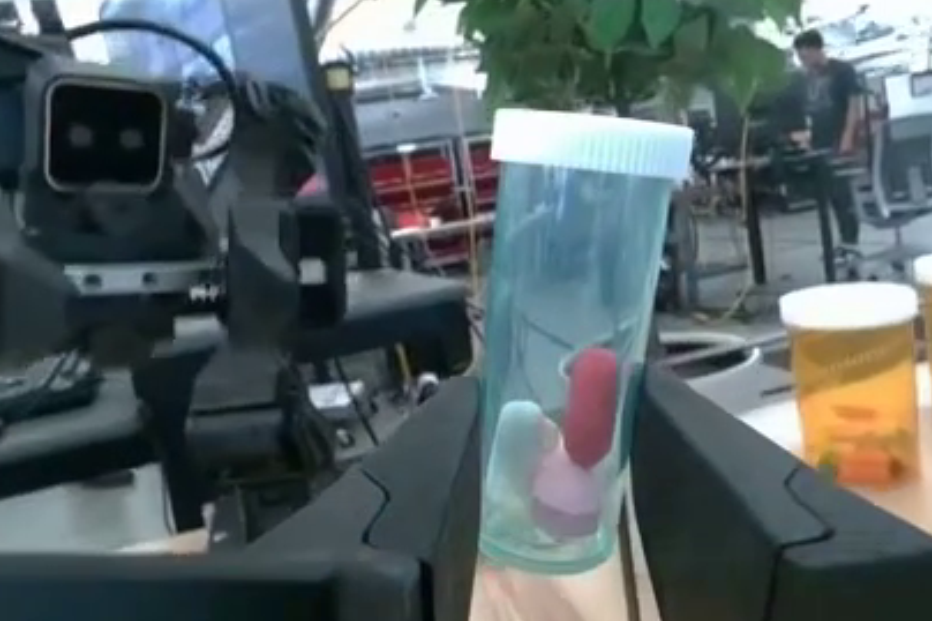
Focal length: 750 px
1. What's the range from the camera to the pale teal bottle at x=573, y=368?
roughly 9.9 cm
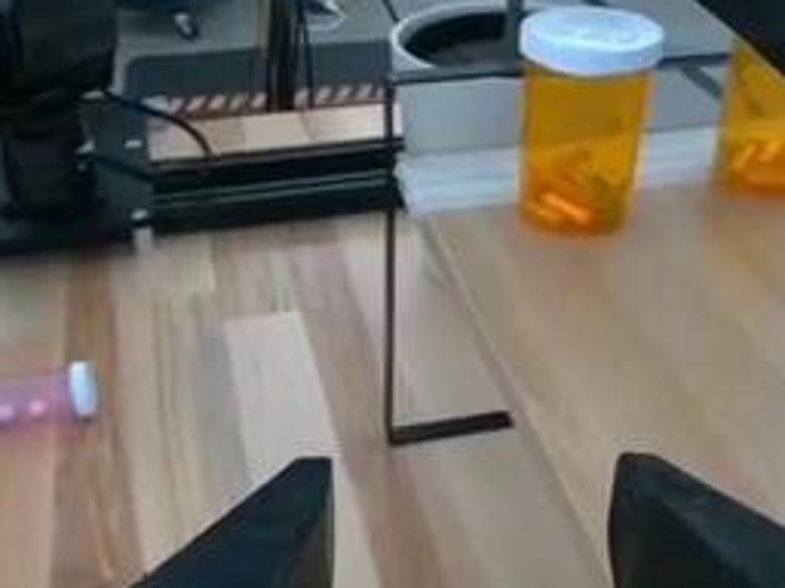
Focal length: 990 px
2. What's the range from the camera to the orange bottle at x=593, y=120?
roughly 31.8 cm
